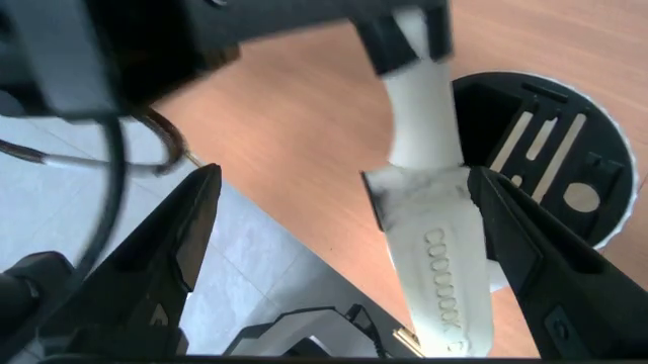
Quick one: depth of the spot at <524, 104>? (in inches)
approx. 9.2 inches
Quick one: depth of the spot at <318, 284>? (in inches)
approx. 47.9 inches
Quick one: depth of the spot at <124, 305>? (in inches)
approx. 2.5 inches
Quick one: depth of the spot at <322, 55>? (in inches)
approx. 22.4 inches
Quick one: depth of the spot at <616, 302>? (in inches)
approx. 2.5 inches
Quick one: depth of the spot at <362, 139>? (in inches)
approx. 19.0 inches
